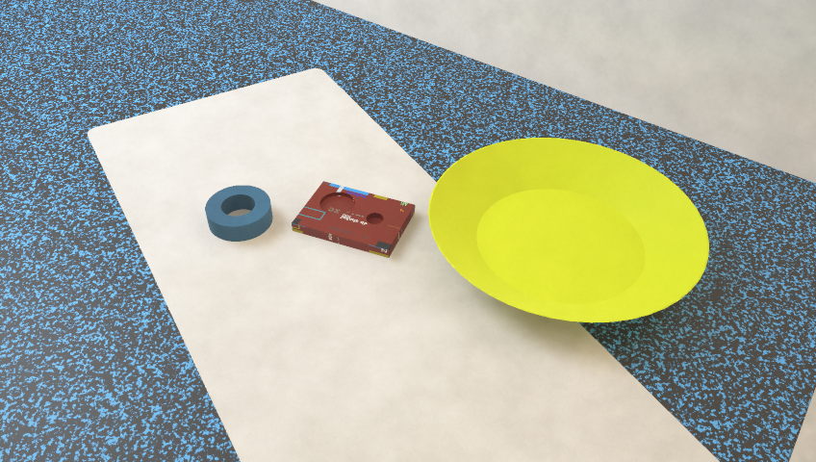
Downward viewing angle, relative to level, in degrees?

Around 42°

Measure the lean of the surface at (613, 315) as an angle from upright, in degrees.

Around 55°

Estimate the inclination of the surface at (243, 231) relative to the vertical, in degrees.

Around 0°

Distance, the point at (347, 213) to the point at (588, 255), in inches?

Around 9.0 inches

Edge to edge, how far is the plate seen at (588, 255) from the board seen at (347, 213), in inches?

Around 1.1 inches

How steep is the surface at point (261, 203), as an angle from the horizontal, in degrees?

Around 0°

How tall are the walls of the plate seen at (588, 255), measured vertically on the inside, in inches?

Around 1.2 inches

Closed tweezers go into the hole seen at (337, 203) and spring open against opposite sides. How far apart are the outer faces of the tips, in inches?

Around 1.4 inches

